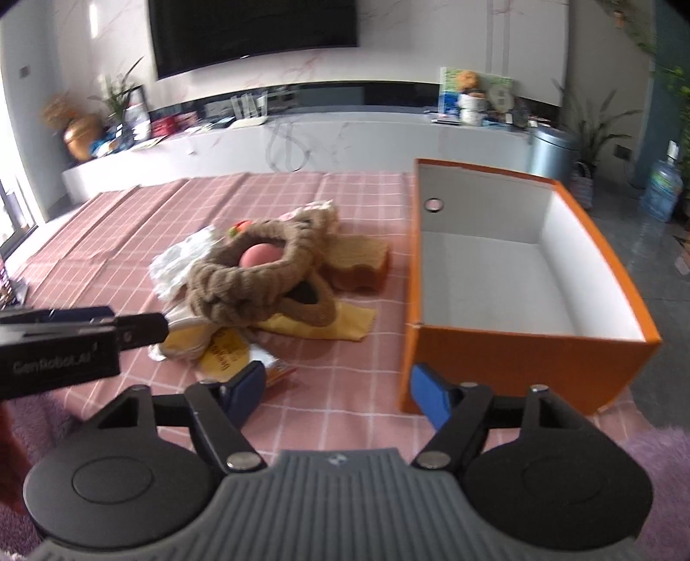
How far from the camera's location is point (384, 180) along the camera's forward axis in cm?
63.0

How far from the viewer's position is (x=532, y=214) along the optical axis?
40.5cm

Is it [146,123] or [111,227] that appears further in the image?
[146,123]

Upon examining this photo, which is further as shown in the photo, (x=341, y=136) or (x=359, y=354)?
(x=341, y=136)

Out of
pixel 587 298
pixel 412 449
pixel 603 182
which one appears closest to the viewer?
pixel 412 449

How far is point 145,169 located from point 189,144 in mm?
382

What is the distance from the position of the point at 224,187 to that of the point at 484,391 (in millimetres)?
682

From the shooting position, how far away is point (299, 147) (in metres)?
1.530

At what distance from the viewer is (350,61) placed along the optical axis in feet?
4.584

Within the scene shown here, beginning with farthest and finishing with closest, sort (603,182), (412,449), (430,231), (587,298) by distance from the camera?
1. (603,182)
2. (430,231)
3. (587,298)
4. (412,449)

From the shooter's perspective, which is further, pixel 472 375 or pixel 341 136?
pixel 341 136

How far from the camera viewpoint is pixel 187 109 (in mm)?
1640

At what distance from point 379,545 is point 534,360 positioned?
7.97 inches

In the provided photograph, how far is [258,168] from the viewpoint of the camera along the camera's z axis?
162.5cm

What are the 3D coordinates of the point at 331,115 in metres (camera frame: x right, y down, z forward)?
(-0.049, -0.920, 1.516)

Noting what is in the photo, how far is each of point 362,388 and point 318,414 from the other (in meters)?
0.047

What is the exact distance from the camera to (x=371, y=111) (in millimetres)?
1554

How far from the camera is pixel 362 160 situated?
1.549m

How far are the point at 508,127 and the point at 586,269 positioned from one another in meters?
1.499

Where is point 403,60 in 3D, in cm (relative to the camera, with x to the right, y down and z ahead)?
(33.0, -121.0, 135.7)

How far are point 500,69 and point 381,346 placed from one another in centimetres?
178.0

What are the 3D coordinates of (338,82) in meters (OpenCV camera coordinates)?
(-0.011, -1.133, 1.498)

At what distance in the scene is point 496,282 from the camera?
385mm
